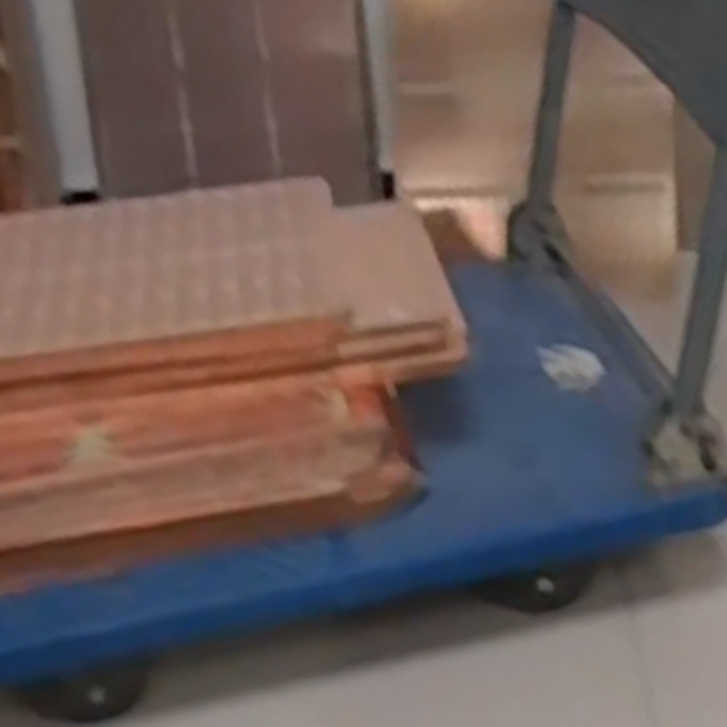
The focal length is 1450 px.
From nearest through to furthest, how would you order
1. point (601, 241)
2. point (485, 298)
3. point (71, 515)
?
1. point (71, 515)
2. point (485, 298)
3. point (601, 241)

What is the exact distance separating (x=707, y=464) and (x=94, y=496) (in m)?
0.492

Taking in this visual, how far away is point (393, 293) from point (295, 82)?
70.3 centimetres

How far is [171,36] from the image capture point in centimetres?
175.1

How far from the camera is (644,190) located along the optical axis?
5.624 feet

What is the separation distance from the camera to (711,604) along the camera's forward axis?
4.305 ft

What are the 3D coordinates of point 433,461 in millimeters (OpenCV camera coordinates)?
(61, 84, 1246)

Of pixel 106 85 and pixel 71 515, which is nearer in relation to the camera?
pixel 71 515

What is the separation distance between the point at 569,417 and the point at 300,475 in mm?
278

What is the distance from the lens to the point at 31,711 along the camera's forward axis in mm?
1240

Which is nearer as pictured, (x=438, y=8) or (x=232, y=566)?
(x=232, y=566)

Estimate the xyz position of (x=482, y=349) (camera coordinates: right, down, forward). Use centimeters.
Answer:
(11.7, -1.4, 141.8)

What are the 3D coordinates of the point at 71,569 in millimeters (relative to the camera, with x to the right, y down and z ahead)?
(-222, 156, 1136)

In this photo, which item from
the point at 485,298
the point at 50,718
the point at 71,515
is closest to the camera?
the point at 71,515

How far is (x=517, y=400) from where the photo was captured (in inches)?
52.34

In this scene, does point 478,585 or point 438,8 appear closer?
point 478,585

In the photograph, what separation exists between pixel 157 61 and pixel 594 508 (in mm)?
865

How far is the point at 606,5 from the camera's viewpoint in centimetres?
122.8

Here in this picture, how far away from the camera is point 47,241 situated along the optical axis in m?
1.285

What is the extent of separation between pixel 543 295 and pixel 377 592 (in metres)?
0.429

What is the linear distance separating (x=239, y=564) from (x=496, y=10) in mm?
879

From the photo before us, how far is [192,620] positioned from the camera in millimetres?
1164

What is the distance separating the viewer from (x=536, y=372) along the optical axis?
1379mm
